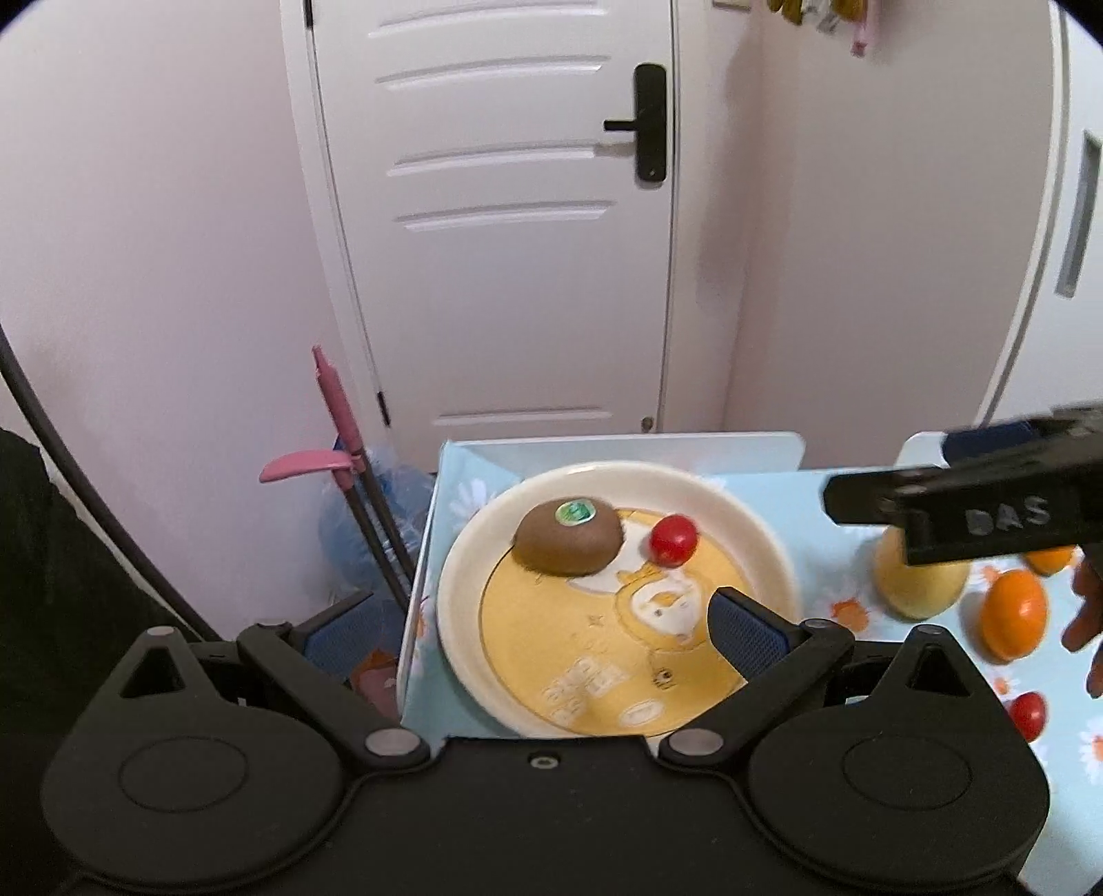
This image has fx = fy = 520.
To narrow the gap between the yellow fruit at pixel (921,586) and the brown kiwi by nudging only the brown kiwi, which side of the brown kiwi do you touch, left or right, in the camera's view?
Answer: left
Is the pixel column number of the blue bag at pixel (342,537) lower than that of the image's centre column?
Answer: yes
If I flick the yellow fruit at pixel (921,586) sideways toward whichever left-or-right border of the image is closest, does it go right or left?
Answer: right
